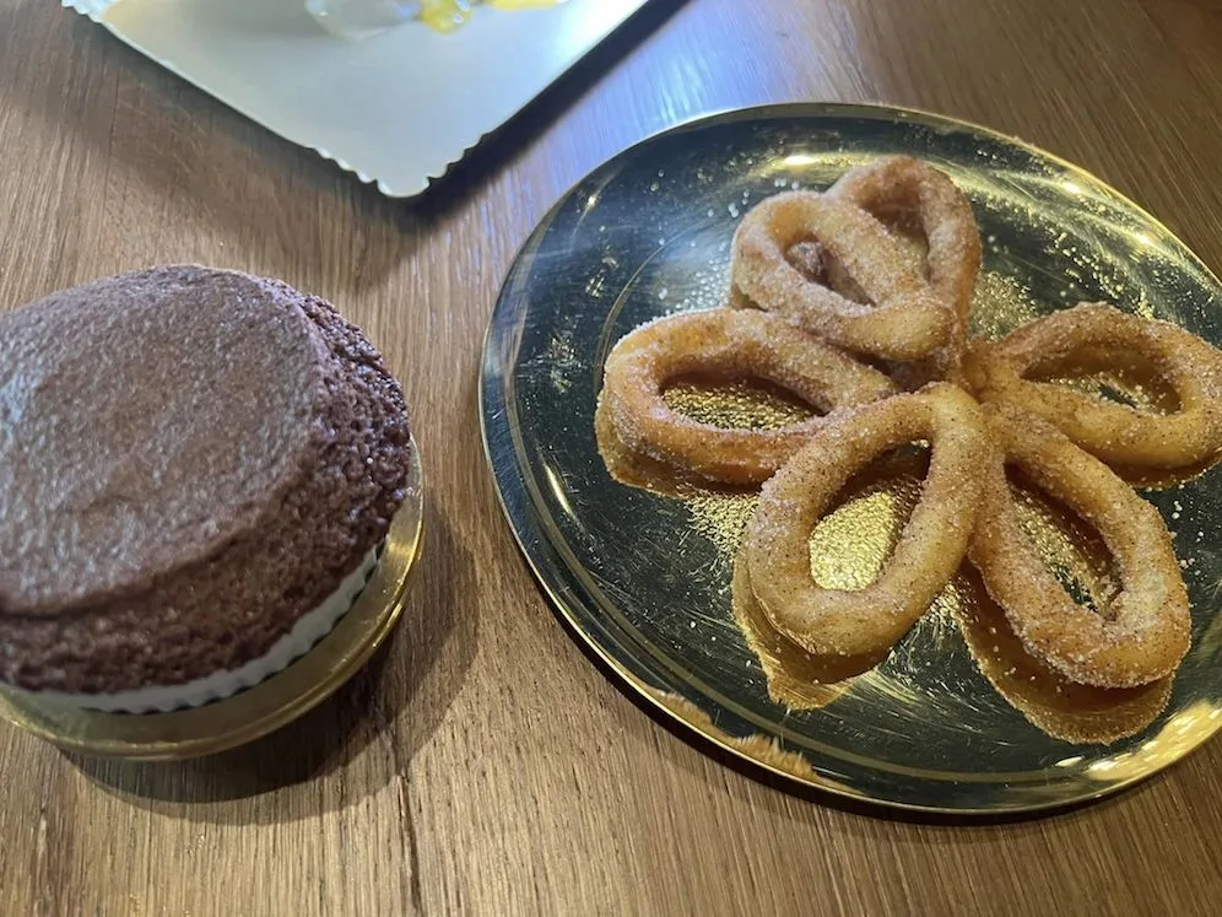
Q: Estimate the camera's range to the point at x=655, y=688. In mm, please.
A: Roughly 305 mm from the viewpoint.
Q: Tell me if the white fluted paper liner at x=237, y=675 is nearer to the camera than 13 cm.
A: No.
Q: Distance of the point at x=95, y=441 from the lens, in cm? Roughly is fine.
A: The point at x=95, y=441 sits about 27 cm away.
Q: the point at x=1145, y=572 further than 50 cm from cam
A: No.
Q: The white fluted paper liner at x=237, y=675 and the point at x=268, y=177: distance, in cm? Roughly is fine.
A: About 18 cm apart.
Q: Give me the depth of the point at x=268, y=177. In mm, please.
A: Roughly 411 mm.
